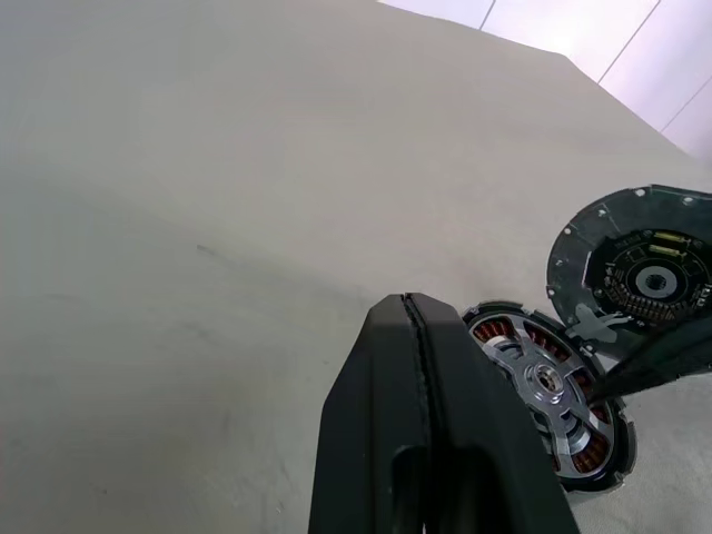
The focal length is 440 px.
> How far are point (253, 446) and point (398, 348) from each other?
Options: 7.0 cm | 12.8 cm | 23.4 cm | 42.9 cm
12.8 cm
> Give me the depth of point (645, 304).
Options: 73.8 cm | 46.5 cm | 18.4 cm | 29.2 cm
18.4 cm
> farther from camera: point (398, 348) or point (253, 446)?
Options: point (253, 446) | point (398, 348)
point (253, 446)
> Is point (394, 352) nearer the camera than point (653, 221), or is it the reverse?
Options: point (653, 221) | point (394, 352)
point (394, 352)
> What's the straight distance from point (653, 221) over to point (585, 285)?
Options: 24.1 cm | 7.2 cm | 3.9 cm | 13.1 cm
3.9 cm
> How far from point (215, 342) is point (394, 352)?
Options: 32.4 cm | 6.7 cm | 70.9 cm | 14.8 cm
14.8 cm
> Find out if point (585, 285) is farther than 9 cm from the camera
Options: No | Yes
Yes
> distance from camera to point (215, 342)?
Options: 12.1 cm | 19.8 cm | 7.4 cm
19.8 cm
